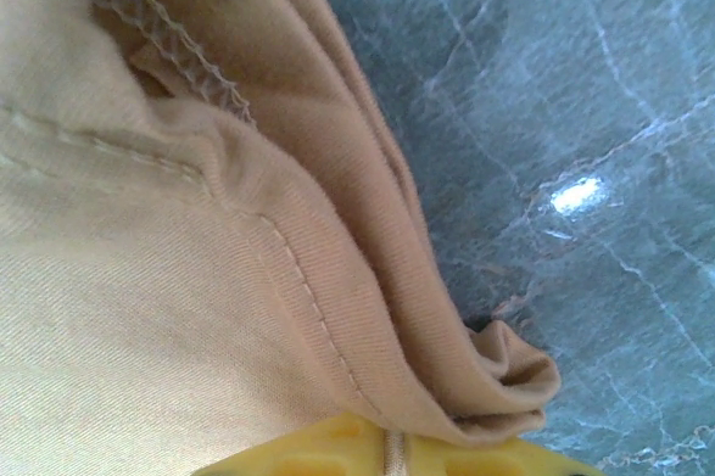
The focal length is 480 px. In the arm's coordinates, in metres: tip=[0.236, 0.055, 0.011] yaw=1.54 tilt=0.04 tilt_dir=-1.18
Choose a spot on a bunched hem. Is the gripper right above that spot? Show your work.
Bunched hem: pixel (487, 378)
Going straight down, the gripper lands at: (396, 424)
Gap right in the picture ≈ 0.014 m
Gap up in the picture ≈ 0.022 m
Picture right, in the arm's axes = (cos(yaw), sin(yaw)) = (cos(1.54), sin(1.54)) = (0.031, 1.000)
Picture up, in the arm's axes = (-sin(yaw), cos(yaw)) = (-1.000, 0.031)
Move = gap right * picture right + gap up * picture up = 0.014 * (0.031, 1.000) + 0.022 * (-1.000, 0.031) = (-0.022, 0.015) m
Target = tip + move = (0.236, 0.055) + (-0.022, 0.015) = (0.214, 0.070) m
Distance to move = sqrt((-0.022)^2 + 0.015^2) = 0.027 m
Lined up (within 0.02 m)? 0.027 >= 0.02, so no
